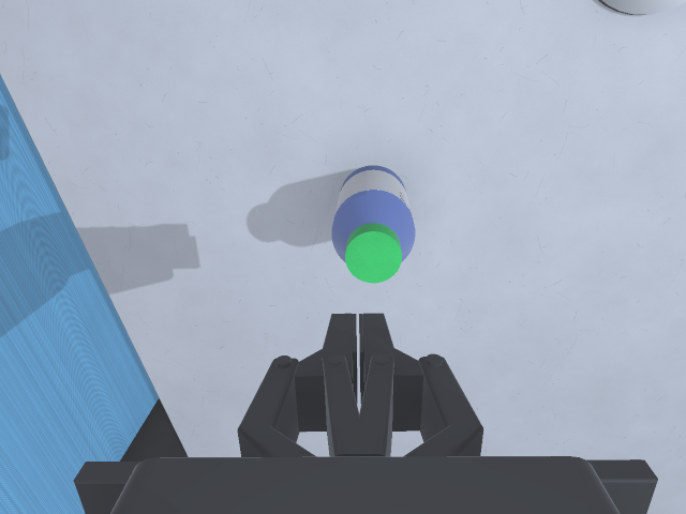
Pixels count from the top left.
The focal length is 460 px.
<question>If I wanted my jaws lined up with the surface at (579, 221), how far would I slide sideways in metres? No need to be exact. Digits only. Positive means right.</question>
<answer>+0.17</answer>
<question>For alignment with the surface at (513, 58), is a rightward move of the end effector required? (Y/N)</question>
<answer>Y</answer>
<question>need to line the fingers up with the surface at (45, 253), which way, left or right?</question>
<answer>left</answer>
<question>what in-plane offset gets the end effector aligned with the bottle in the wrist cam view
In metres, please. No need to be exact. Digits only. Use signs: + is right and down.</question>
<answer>+0.01, -0.01</answer>
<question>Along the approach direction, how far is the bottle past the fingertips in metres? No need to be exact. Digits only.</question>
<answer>0.09</answer>
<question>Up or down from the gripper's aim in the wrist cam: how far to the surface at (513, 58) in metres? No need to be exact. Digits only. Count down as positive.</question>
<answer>-0.09</answer>
